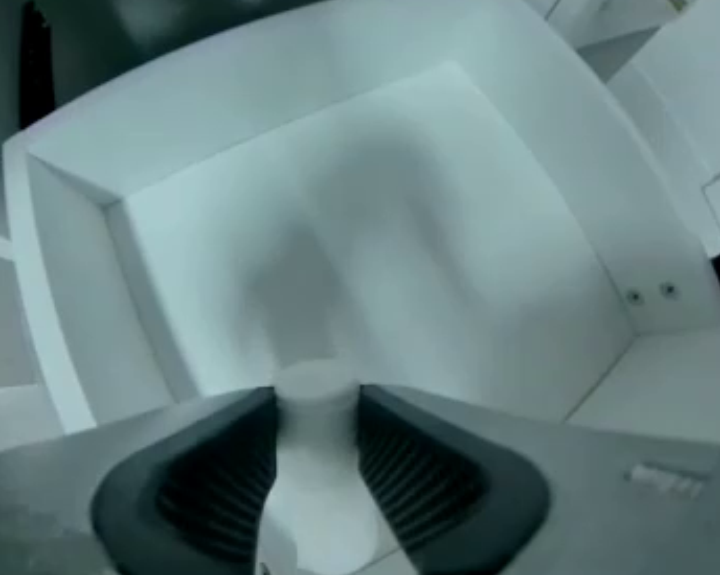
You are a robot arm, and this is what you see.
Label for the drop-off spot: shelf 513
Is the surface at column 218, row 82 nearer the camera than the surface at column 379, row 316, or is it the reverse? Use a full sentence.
Looking at the surface at column 218, row 82 and the surface at column 379, row 316, the camera sits closer to the surface at column 218, row 82.
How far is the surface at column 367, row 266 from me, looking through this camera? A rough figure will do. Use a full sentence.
The surface at column 367, row 266 appears at a camera distance of 8 in.
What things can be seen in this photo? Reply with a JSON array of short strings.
["gripper fingers", "white cylindrical object", "white open drawer", "two screws"]
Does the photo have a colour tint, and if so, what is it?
Yes, a cool blue-green tint
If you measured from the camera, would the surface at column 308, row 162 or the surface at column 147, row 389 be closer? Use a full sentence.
The surface at column 308, row 162 and the surface at column 147, row 389 differ in depth, and the closer of them is the surface at column 147, row 389.
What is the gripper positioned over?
An empty, white, box-like open drawer
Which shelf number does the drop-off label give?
513
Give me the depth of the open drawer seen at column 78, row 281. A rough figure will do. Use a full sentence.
Relative to the camera, the open drawer seen at column 78, row 281 sits at a depth of 5 in.
